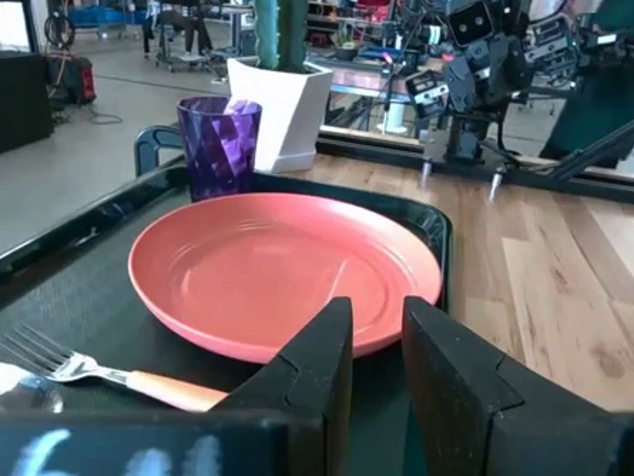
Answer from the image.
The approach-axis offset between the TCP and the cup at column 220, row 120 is 37.8 cm.
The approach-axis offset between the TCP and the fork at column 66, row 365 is 14.5 cm.
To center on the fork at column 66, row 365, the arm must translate left.
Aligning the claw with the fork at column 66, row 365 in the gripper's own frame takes 18.2 cm left and 11.7 cm down.
